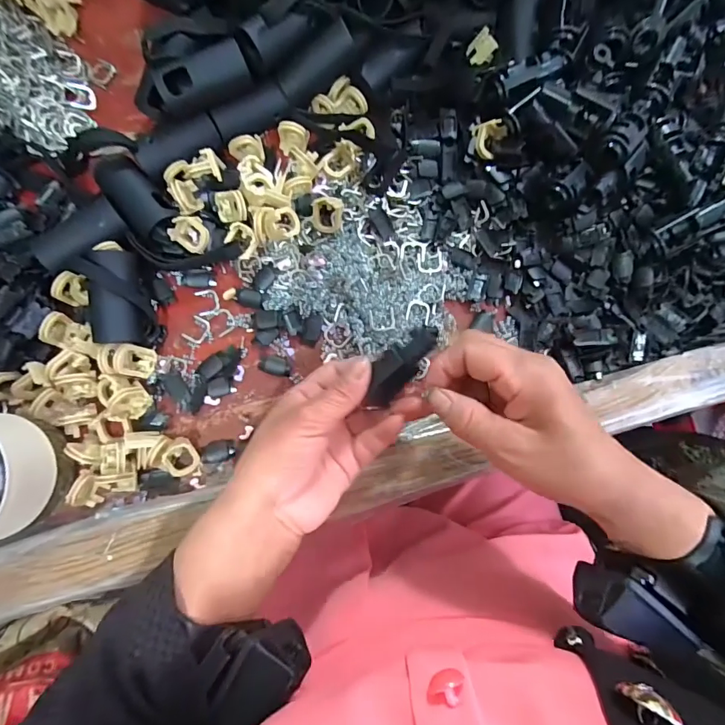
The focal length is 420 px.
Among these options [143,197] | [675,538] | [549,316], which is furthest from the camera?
[549,316]

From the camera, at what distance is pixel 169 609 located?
0.20m

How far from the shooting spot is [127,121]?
1.093 ft

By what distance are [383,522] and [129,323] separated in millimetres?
263

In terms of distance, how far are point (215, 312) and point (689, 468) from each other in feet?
1.47

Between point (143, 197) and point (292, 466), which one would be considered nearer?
point (292, 466)

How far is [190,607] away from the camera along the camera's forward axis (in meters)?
0.21

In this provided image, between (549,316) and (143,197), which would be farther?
(549,316)

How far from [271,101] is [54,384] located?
0.25 meters

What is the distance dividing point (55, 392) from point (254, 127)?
23.7 cm

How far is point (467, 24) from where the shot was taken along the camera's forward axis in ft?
1.10

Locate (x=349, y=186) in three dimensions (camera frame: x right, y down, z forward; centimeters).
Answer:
(-1.0, -13.9, 33.1)

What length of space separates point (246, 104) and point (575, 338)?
0.30 m

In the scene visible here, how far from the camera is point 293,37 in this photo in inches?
11.52

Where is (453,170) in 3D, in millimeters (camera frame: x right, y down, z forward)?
(71, -148, 325)

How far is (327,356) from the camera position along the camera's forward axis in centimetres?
31.7

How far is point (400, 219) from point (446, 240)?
0.04m

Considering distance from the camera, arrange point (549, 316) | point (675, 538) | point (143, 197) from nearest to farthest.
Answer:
point (675, 538)
point (143, 197)
point (549, 316)

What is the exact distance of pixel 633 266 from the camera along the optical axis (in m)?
0.32

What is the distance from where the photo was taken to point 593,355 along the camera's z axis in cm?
32.2

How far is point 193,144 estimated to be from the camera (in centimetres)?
31.0

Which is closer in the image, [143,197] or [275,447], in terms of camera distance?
[275,447]

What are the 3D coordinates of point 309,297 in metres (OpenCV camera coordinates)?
(-0.040, -0.049, 0.317)
